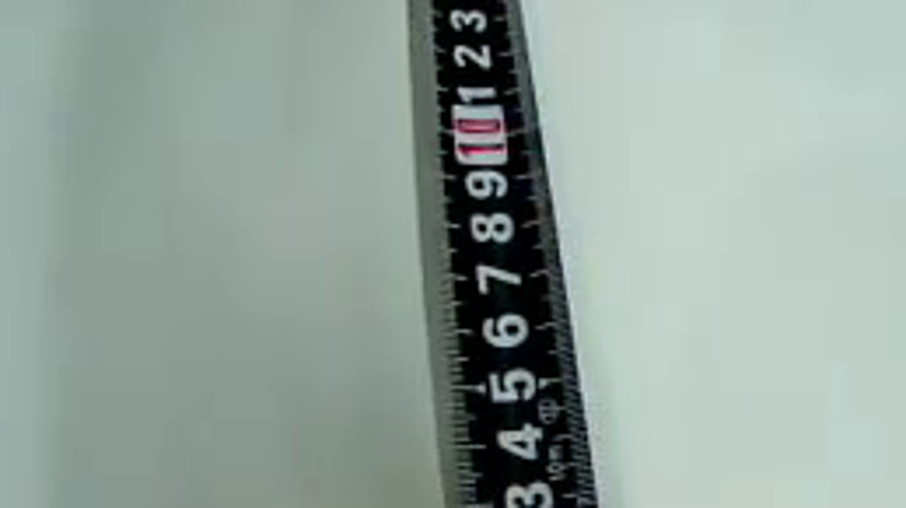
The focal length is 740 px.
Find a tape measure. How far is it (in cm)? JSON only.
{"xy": [515, 418], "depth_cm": 12.7}
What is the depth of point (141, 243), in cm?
14.9
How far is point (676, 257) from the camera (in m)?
0.146
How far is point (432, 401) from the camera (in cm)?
13.8
